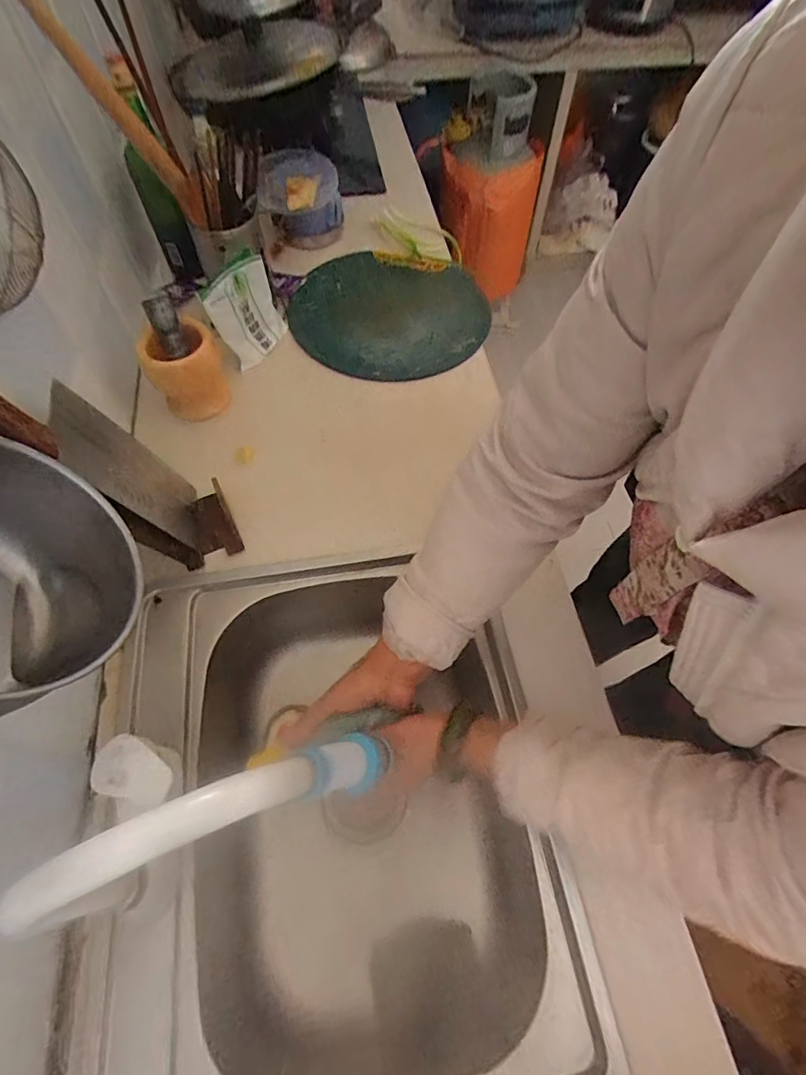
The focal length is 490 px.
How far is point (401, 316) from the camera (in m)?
0.817
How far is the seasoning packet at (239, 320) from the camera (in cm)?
73.7
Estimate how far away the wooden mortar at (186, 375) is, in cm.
67.3
